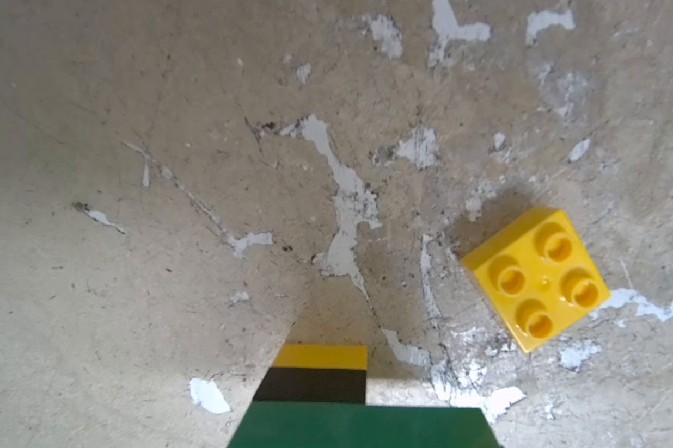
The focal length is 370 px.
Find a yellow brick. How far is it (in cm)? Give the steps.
Pixel: (532, 267)
Opposite edges: (493, 306), (582, 245)
Span in pixels = √((582 - 493)² + (306 - 245)²) = 108 px
True span ≈ 3.1 cm
Distance from the camera = focal length × true span / span in pixels = 370 × 3.1 / 108 = 10.6 cm
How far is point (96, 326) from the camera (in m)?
0.138
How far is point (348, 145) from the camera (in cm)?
12.5
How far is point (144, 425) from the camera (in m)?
0.145
